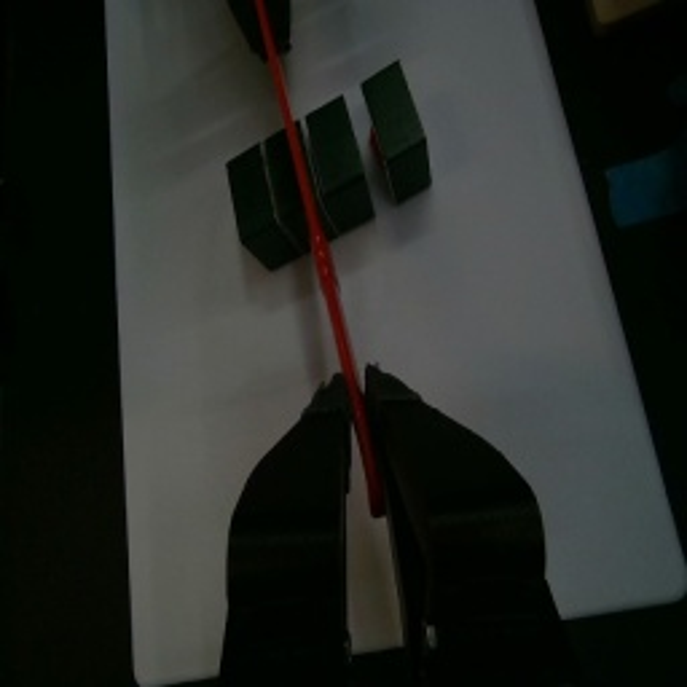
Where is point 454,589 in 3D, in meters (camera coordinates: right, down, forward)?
(0.019, 0.032, 0.072)

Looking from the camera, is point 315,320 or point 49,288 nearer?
point 315,320

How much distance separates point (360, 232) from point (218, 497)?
136 mm

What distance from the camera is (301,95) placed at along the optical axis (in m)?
0.259

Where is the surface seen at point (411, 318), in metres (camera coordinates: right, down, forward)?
(0.036, -0.011, 0.221)

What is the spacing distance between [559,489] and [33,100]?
0.407m

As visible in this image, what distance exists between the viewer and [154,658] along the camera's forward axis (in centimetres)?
22.7

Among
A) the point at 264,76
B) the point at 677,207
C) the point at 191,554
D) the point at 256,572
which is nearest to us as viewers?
the point at 256,572

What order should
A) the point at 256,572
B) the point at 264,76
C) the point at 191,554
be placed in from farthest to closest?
the point at 264,76, the point at 191,554, the point at 256,572

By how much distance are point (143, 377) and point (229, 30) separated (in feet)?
0.594

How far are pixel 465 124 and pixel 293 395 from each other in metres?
0.146

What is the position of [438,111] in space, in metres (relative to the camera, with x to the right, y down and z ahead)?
(0.054, -0.098, 0.235)

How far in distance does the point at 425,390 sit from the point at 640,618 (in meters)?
0.115

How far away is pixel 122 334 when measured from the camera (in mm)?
266

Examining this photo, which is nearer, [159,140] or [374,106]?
[374,106]

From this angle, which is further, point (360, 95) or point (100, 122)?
point (100, 122)

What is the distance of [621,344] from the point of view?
7.66 inches

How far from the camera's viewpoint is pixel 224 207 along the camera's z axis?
0.261 meters

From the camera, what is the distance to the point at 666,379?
18.8cm

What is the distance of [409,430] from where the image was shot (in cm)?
10.1

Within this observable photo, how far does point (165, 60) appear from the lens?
0.291m

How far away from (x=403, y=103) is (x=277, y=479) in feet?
0.533

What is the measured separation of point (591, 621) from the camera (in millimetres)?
180
